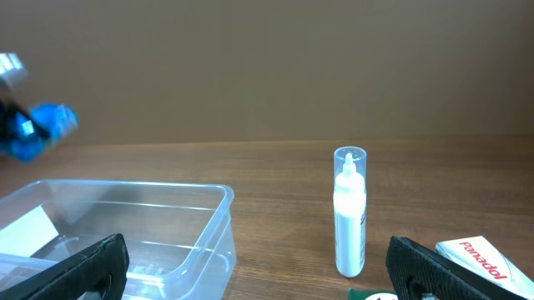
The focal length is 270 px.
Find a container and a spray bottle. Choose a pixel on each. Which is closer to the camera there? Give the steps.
Container: at (171, 217), depth ≈ 34.4 cm
Spray bottle: at (349, 155), depth ≈ 24.9 cm
Compare the depths: 24.9 < 34.4
Answer: spray bottle
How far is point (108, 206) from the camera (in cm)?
36.6
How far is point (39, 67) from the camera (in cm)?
73.1
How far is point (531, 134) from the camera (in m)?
0.525
